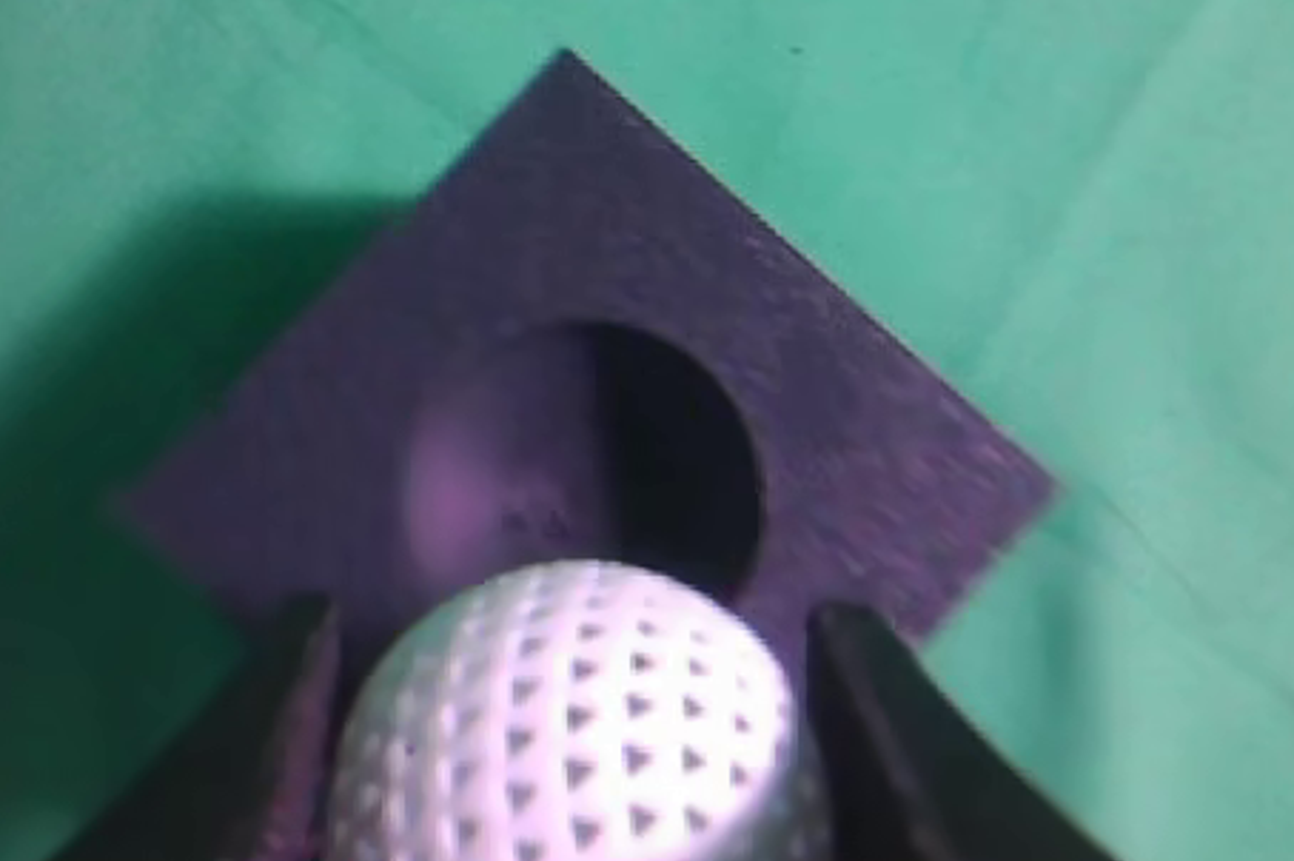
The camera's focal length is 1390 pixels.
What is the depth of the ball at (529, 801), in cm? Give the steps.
True span ~ 3.4 cm
Opposite edges: (332, 801), (822, 801)
Apparent span = 822 - 332 = 490 px
Distance from the camera = focal length * true span / apparent span = 1390 * 3.4 / 490 = 9.6 cm
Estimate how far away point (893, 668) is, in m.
0.103
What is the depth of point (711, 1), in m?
0.267
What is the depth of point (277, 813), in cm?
8.4
